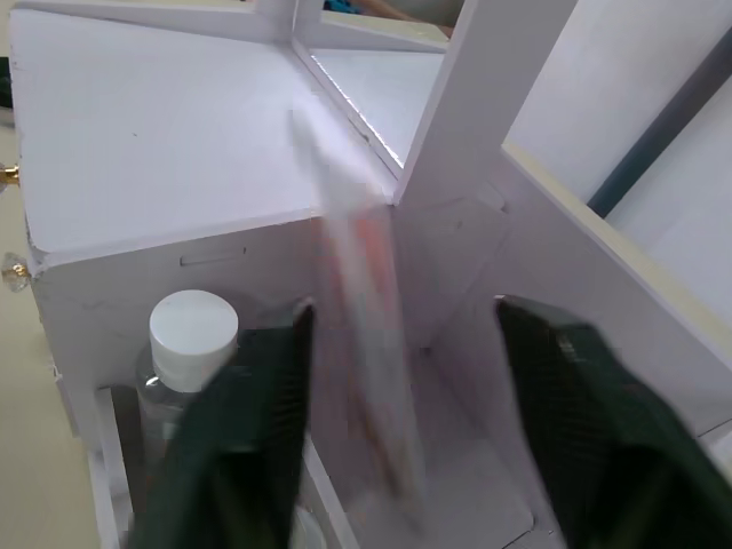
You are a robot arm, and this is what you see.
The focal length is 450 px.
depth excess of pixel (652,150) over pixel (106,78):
43.9 cm.
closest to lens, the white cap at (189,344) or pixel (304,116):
The white cap at (189,344).
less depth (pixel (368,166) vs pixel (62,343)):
Pixel (62,343).
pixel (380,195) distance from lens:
15.8 cm.
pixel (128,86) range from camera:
17.3 cm.
